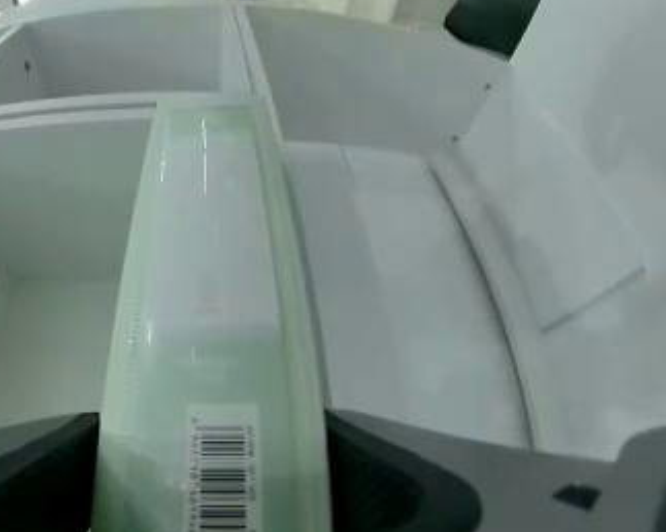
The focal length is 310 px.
Q: How far is the spot at pixel (100, 67) away from the spot at pixel (454, 124) (inches)? A rough figure will do. Just the number.
A: 26
Q: Could you check if the spot at pixel (238, 122) is closer to the camera than 4 in?
A: No.
Q: Find the depth of the spot at pixel (409, 345). Measure in inches. A rough figure will do. Just the number.
A: 18
Q: Taking depth into account, what's the distance between the spot at pixel (475, 378) and the spot at pixel (87, 50) (inches)? A rough figure will do. Just the number.
A: 29
Q: is the spot at pixel (100, 67) closer than 5 in to the camera
A: No.
Q: In this photo, does the spot at pixel (87, 50) lie less than 28 in from the point the shot was taken from?
A: Yes.
Q: Estimate how far the spot at pixel (409, 345) lies from the spot at pixel (238, 122) in the physical scene. Measure in inches. A rough figure will do. Just the number.
A: 15
